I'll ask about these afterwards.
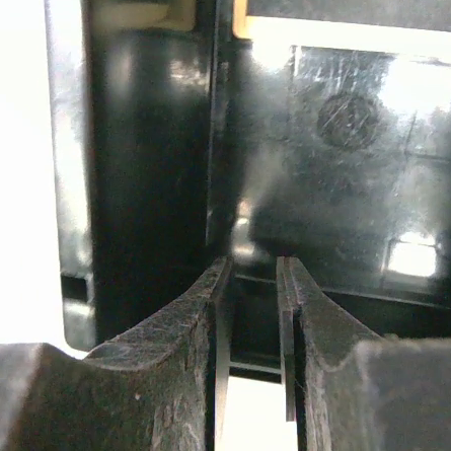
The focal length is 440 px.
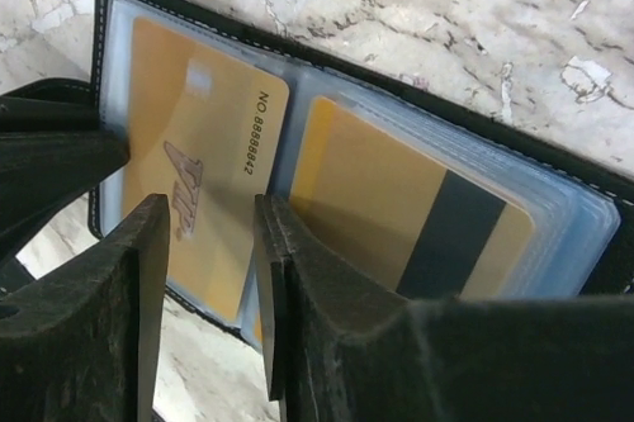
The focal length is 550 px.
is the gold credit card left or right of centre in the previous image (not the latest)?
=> right
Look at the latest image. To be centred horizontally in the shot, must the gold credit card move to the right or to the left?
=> right
